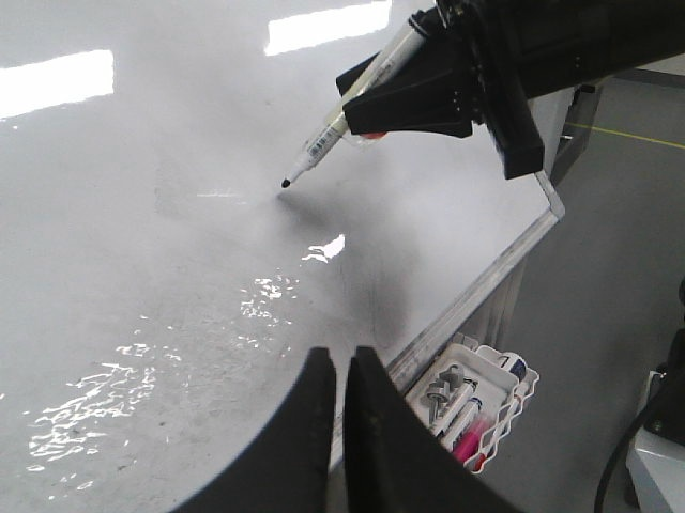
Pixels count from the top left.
(1) Which is closer: the spot at pixel column 588, row 449, the spot at pixel column 259, row 282?
Solution: spot at pixel column 259, row 282
(2) Which is closer: the spot at pixel column 15, row 136, the spot at pixel column 493, row 350?
Solution: spot at pixel column 15, row 136
(3) Which is closer: the spot at pixel column 579, row 478, the spot at pixel column 378, row 15?
Solution: spot at pixel column 378, row 15
(4) The spot at pixel column 434, row 370 — depth in centimetres?
Solution: 60.5
(5) Can you estimate how far the spot at pixel column 15, row 136 is from the spot at pixel column 579, row 478 in centimetres?
Solution: 148.6
(6) If you stretched a string from the spot at pixel column 434, row 370 straight to the spot at pixel column 493, row 350, how long would it be in centimetres?
Solution: 16.9
